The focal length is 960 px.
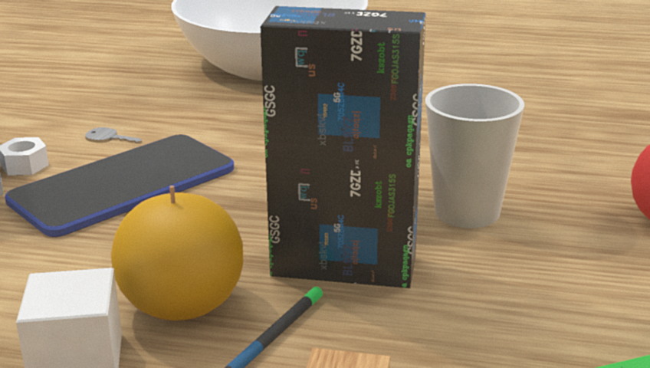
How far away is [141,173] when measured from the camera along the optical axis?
71.9 cm

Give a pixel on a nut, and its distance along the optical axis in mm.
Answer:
[23, 156], 729 mm

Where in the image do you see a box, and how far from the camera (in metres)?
(343, 142), 0.554 metres

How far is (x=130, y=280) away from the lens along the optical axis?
1.747ft

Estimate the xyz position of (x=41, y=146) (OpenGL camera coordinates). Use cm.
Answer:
(-21.9, 2.9, -74.2)

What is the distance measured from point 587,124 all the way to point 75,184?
0.42 meters

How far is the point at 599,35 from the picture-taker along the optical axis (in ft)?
3.36

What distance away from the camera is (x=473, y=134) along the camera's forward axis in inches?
24.31

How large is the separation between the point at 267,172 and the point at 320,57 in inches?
3.16

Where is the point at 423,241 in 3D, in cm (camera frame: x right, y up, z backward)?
(6.6, -3.9, -64.3)

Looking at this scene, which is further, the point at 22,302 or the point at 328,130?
the point at 328,130

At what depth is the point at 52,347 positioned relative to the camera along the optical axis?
1.629 feet

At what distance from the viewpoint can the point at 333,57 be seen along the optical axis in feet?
1.75

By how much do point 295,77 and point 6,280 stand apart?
0.23 meters

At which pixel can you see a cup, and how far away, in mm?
[471,150], 624 mm

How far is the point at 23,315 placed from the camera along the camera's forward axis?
49.1 centimetres

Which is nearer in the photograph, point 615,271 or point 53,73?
point 615,271

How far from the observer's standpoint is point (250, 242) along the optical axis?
0.64m

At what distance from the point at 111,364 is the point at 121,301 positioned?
8.1cm

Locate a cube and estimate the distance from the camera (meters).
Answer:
(70,320), 0.490 meters

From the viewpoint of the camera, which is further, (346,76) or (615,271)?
(615,271)
